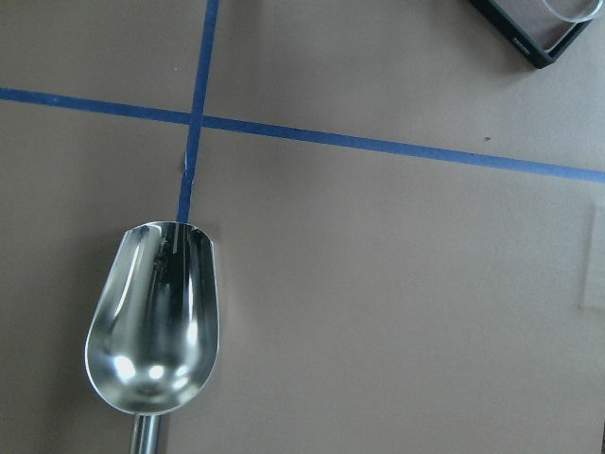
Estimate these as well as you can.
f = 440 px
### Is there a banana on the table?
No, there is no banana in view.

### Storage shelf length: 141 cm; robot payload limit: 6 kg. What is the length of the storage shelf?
141 cm

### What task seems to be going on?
It may be a scooping task, but nothing in view is being scooped, so the task isn't clear.

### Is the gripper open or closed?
It can't be told, because no gripper fingers are clearly visible in the photo.

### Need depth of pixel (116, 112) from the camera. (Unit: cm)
About 37.1 cm.

